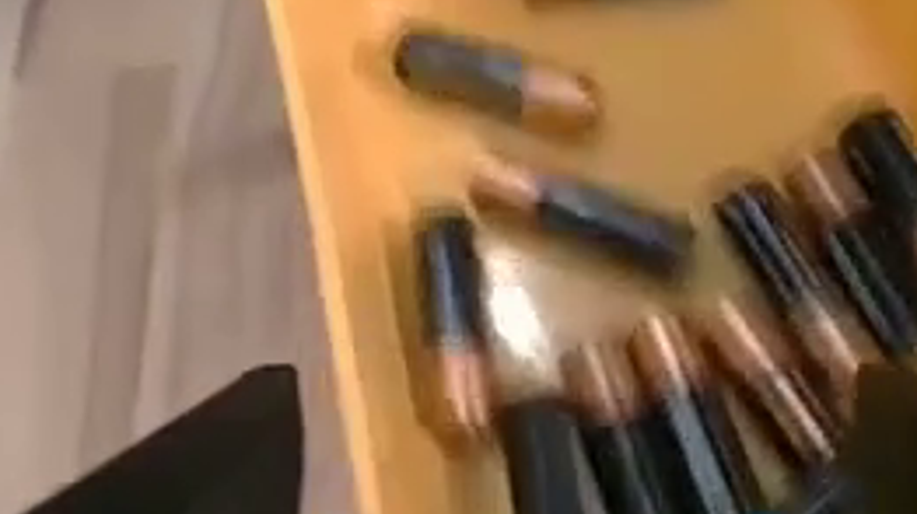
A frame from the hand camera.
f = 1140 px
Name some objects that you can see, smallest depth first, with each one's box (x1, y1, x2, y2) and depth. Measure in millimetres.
black and copper battery: [704, 297, 836, 472], 221 mm
black and copper battery: [469, 157, 696, 280], 236 mm
black and copper battery: [714, 178, 875, 420], 236 mm
black and copper battery: [413, 206, 494, 448], 238 mm
black and copper battery: [392, 28, 602, 136], 259 mm

